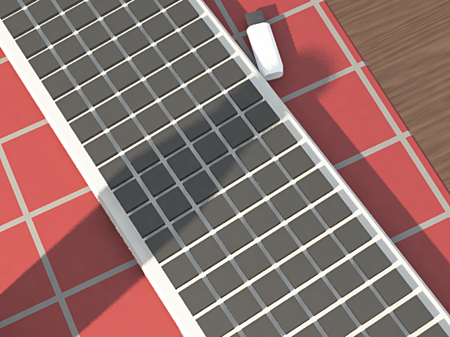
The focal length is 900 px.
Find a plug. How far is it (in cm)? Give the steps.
Pixel: (264, 45)
Edges: (252, 48), (274, 41)
Apparent size = √((274 - 252)² + (48 - 41)²) = 23 px
True size ≈ 1.5 cm
Depth = focal length × true size / apparent size = 900 × 1.5 / 23 = 58.7 cm
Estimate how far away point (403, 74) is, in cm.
135.3
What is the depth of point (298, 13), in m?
0.609
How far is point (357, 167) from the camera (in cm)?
55.8
